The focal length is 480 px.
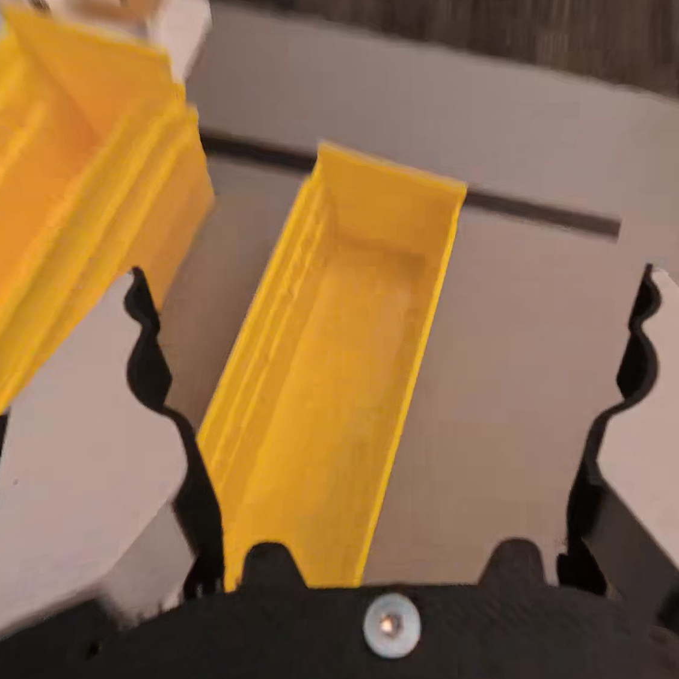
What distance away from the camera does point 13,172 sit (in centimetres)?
33.7

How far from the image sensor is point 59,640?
61mm

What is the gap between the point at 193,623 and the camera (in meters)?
0.056

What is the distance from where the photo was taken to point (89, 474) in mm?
78

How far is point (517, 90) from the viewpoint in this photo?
447mm

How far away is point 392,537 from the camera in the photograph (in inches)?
14.24

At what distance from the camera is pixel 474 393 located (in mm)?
381

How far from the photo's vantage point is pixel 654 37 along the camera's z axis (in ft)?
4.247

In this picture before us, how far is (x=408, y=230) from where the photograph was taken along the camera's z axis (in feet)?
1.225
